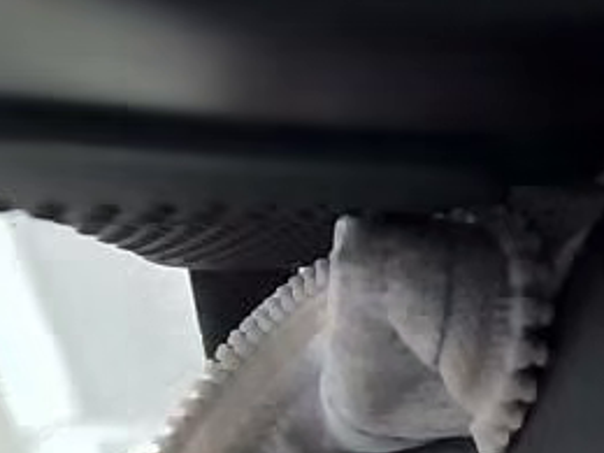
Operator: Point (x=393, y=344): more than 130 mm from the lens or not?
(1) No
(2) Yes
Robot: 1
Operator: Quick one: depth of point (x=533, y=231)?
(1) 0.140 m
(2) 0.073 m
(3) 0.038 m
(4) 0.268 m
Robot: 2
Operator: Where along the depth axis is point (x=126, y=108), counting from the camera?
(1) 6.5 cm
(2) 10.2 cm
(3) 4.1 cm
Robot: 1
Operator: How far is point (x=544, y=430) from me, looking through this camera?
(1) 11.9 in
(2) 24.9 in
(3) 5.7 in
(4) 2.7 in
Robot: 4
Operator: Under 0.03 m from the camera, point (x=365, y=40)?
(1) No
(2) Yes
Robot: 1
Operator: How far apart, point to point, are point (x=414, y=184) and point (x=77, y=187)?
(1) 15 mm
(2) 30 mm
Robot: 2
